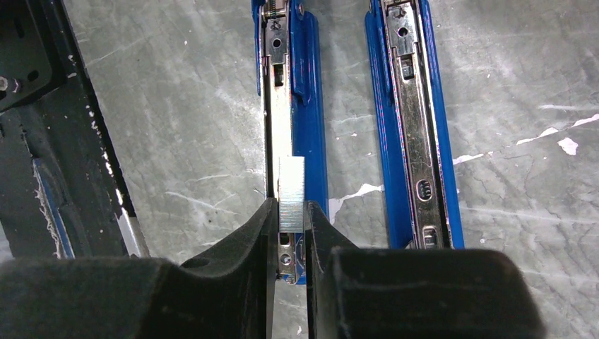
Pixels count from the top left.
By how much does the camera's distance to the surface at (202, 249) exceed its distance to the surface at (275, 23) (cm)?
Roughly 5.3 cm
By how much does the camera's distance to the surface at (194, 72) exceed its distance to the surface at (352, 14) (cm)?
Roughly 2.8 cm
By how much does the camera's distance to the surface at (167, 80) exceed its distance to the surface at (401, 70) (cm)?
Roughly 6.2 cm
What distance is the surface at (83, 184) from the camera at (cm)?
Roughly 22.3 cm
Estimate the distance that separates the surface at (167, 80) and the surface at (275, 23). In cm, please.
Roughly 9.1 cm
Estimate the true distance between the surface at (83, 184) and the surface at (352, 14). In cm, please.
Roughly 21.9 cm
